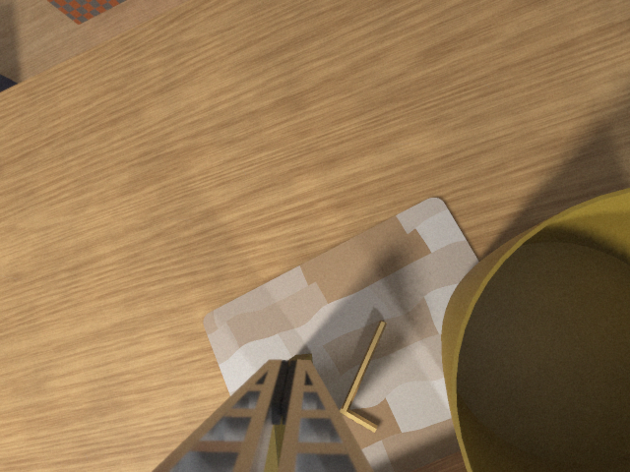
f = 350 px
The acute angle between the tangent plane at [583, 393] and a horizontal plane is 0°.
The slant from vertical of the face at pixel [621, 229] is 5°.
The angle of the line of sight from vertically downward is 16°.
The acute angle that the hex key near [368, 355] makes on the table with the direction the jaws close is 66°.
